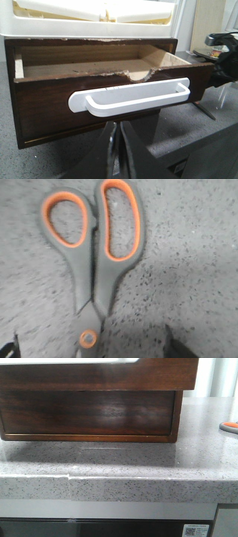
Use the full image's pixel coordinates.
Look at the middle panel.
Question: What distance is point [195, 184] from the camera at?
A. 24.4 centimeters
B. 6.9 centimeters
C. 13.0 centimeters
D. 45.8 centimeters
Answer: A.

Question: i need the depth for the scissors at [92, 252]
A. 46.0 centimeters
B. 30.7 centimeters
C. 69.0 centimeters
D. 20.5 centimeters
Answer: D.

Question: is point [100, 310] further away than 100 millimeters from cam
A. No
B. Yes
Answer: B.

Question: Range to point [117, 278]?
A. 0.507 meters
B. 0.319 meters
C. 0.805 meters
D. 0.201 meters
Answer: D.

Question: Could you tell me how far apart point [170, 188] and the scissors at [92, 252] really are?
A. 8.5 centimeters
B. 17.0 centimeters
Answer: A.

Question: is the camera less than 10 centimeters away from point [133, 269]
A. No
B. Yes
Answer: A.

